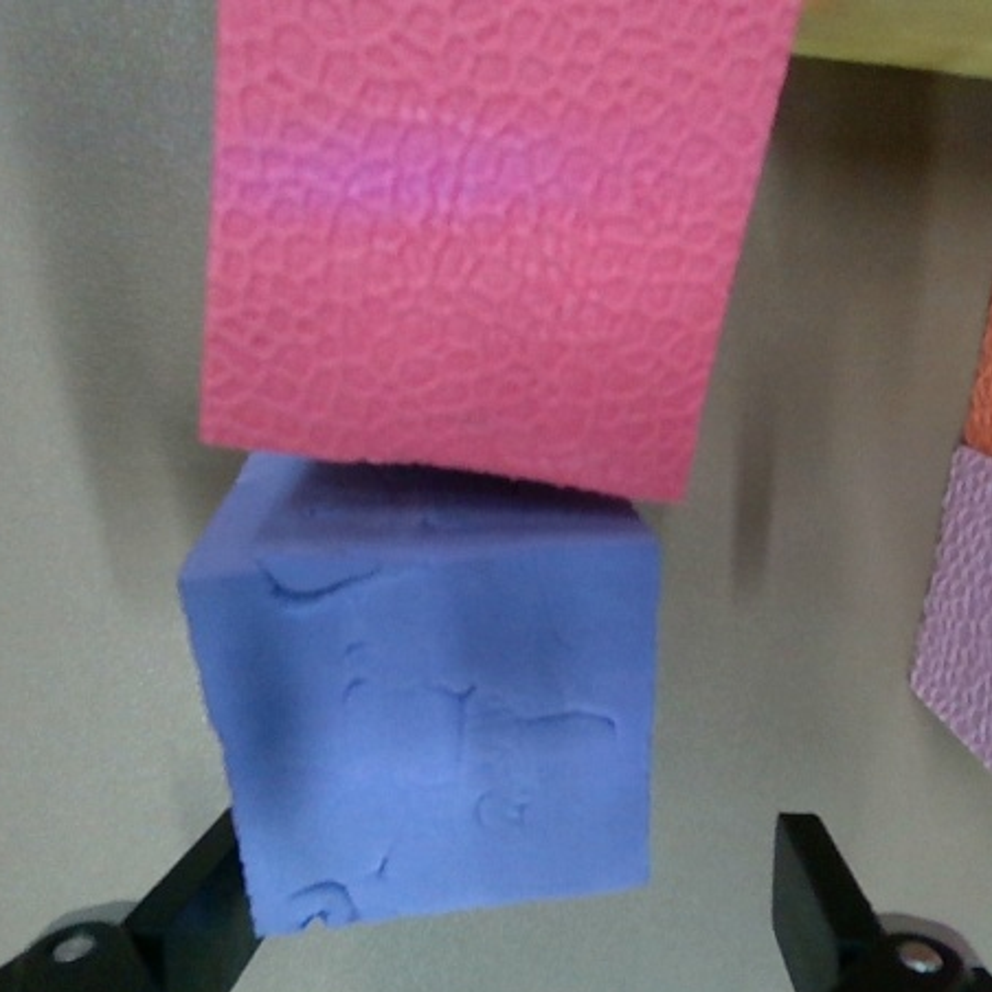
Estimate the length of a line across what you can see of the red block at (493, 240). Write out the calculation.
True span: about 5.8 cm
Endpoints: (210, 229), (739, 251)
Span in the image = sqrt((739 - 210)^2 + (251 - 229)^2) = 529 px
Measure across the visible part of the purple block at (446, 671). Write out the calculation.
True span: about 5.6 cm
Endpoints: (206, 703), (655, 645)
Span in the image = sqrt((655 - 206)^2 + (703 - 645)^2) = 453 px
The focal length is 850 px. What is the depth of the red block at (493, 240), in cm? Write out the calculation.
Depth = focal length * true span / span in the image = 850 * 5.8 / 529 = 9.3 cm
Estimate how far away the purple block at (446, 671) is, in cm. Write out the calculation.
Depth = focal length * true span / span in the image = 850 * 5.6 / 453 = 10.5 cm
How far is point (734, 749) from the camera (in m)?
0.198
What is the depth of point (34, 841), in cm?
17.8
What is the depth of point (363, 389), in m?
0.097
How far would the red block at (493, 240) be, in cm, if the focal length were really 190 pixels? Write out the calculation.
Depth = focal length * true span / span in the image = 190 * 5.8 / 529 = 2.1 cm
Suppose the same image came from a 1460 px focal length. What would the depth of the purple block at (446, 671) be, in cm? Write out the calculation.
Depth = focal length * true span / span in the image = 1460 * 5.6 / 453 = 18.0 cm
